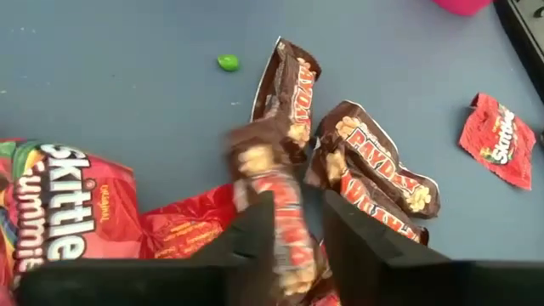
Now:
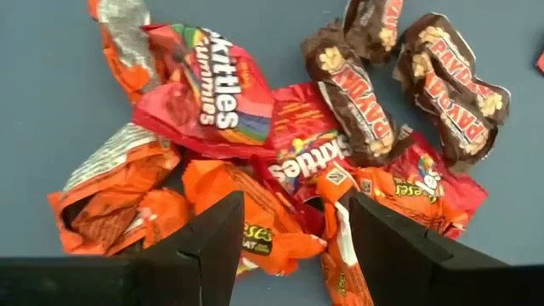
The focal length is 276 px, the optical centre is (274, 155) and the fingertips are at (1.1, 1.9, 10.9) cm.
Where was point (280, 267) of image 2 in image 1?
out of view
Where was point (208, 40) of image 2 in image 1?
[45, 165]
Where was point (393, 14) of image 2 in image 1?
[303, 104]
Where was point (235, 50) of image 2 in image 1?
[93, 170]
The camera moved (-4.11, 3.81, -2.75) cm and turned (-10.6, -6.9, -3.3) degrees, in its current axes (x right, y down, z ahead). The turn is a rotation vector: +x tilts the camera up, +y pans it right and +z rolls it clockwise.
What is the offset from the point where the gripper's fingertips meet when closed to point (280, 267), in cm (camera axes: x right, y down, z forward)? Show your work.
In image 1: out of view, so can't triangulate
Estimated depth ≈ 13.1 cm
Right of the camera = (x − centre x) × depth / focal length = (280 − 274) × 13.1 / 276 = 0.3 cm
Down from the camera = (y − centre y) × depth / focal length = (267 − 155) × 13.1 / 276 = 5.3 cm
Offset = (right, down, depth) − fingertips = (0.3, 5.3, 13.1) − (1.1, 1.9, 10.9) = (-0.8, 3.4, 2.2) cm
Would the fingertips close on that exact spot? no
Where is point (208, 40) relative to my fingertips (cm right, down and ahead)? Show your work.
In image 1: (45, 165)
Lens distortion: small
With the camera's turn undone = (45, 165) rotated by (10.6, 6.9, 3.3) degrees = (95, 104)
Disparity in x = 95 − 208 = -113 px
Pixels from centre = 95 − 274 = -179 px
Depth = (focal length × move right − pixels from centre × move ahead) / disparity = (276 × (-4.11) − (-179) × (-2.75)) / (-113) = (-1134.36 − 492.25) / (-113) = -1626.61 / (-113) = 14.4 cm
Right of the camera = (x − centre x) × depth / focal length = (208 − 274) × 14.4 / 276 = -3.4 cm
Down from the camera = (y − centre y) × depth / focal length = (40 − 155) × 14.4 / 276 = -6.0 cm
Offset = (right, down, depth) − fingertips = (-3.4, -6.0, 14.4) − (1.1, 1.9, 10.9) = (-4.5, -7.9, 3.5) cm
Would the fingertips close on that exact spot? no
